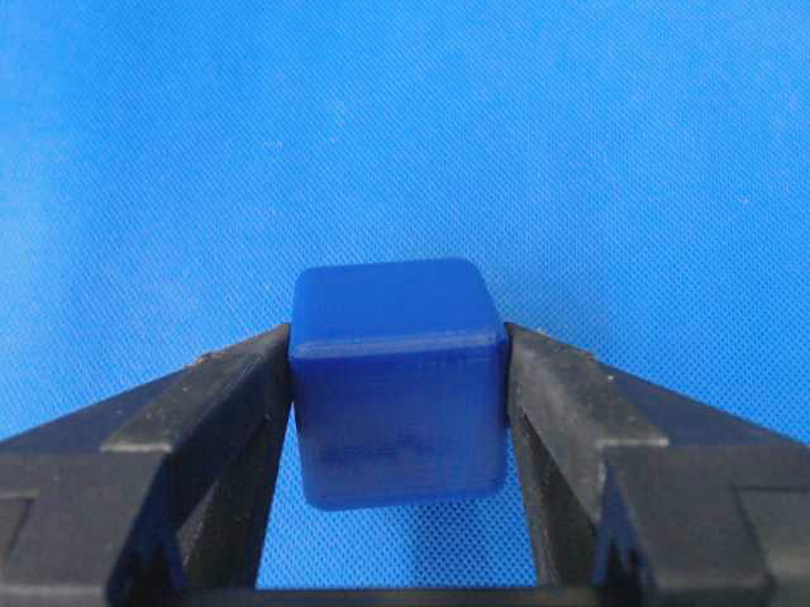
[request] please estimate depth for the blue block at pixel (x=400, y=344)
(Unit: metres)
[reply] 0.138
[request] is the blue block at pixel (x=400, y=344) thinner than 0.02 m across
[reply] no
